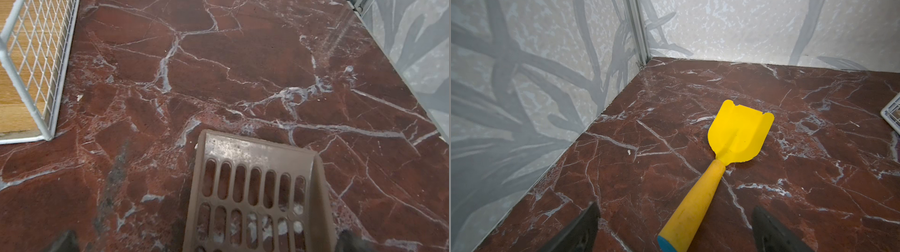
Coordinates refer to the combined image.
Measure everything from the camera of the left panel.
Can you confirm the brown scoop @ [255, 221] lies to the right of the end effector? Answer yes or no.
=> yes
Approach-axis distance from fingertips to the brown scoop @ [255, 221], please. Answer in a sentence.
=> The gripper's remaining advance to be level with the brown scoop @ [255, 221] is 0.055 meters.
